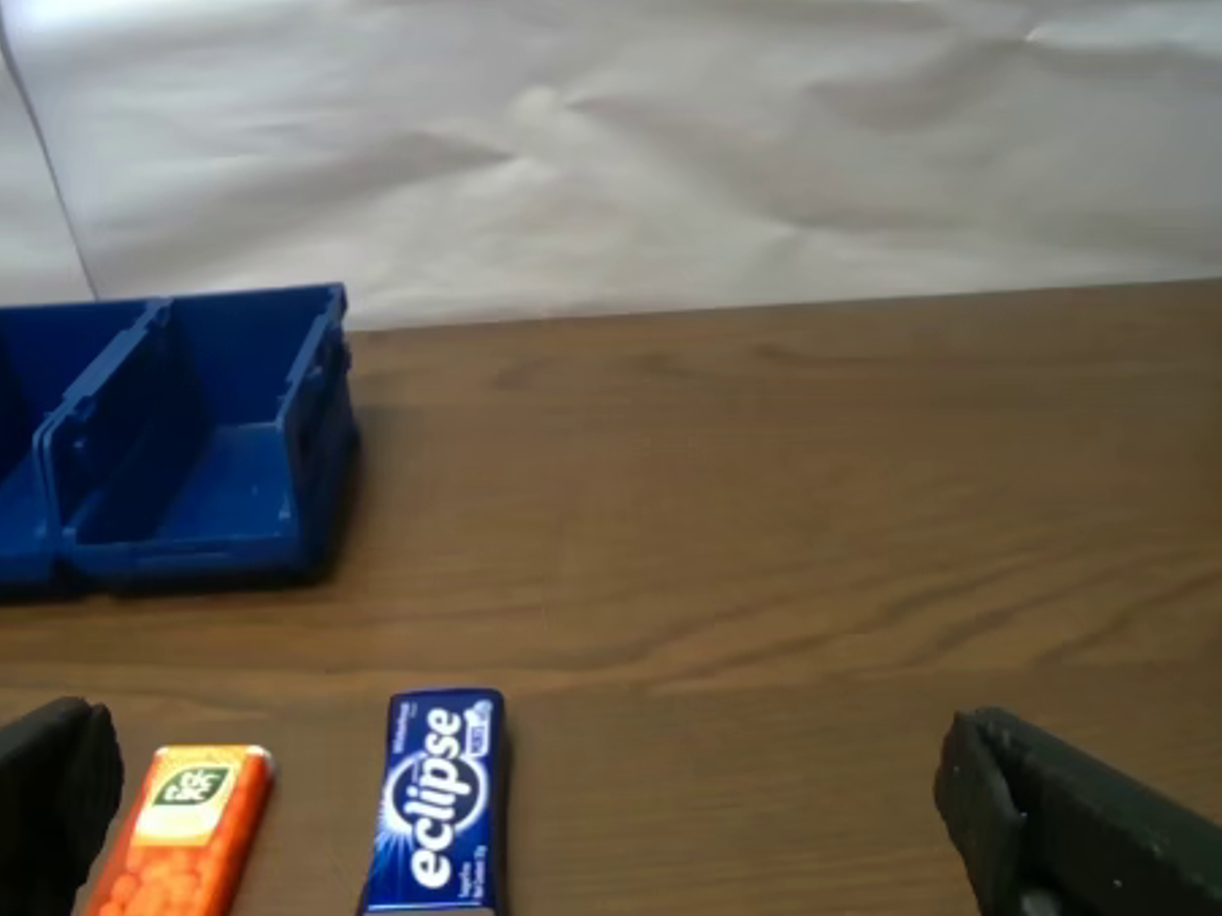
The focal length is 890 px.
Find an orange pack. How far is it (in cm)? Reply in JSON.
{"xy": [172, 873], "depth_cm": 25.1}
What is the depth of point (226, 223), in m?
0.557
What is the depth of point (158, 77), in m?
0.511
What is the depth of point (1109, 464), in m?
0.431
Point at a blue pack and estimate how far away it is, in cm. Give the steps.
Pixel: (437, 871)
Edges: (380, 799), (501, 802)
Size in the image = sqrt((501 - 380)**2 + (802 - 799)**2) = 121 px
Actual size ~ 3.6 cm
Depth = focal length * actual size / size in the image = 890 * 3.6 / 121 = 26.5 cm
